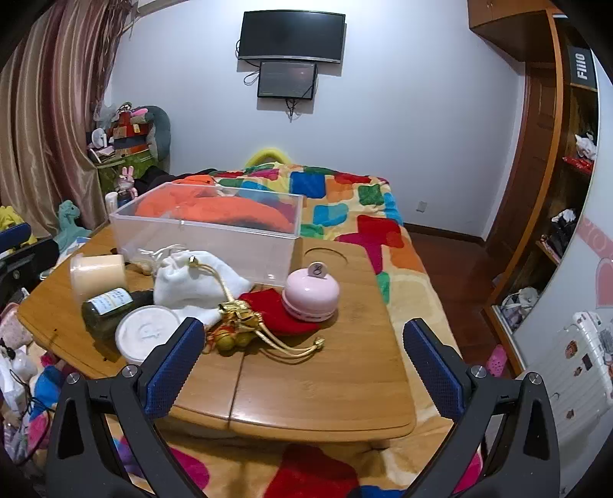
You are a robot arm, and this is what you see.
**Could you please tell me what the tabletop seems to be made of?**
It looks like wood.

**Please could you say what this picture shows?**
It shows a gripper's view of a table with a clear bin, pouches and assorted containers in a lived-in room.

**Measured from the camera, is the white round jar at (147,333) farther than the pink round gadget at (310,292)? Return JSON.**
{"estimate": false}

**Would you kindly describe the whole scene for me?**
A table stands in a room with pale walls, holding a clear bin with something orange inside and a group of small items such as pouches and containers. Behind and beneath it is a brightly patterned blanket, with two dark screens on the far wall, a curtain on the left and a doorway and shelves on the right. Two dark gripper fingers with blue pads reach in from the bottom of the view.

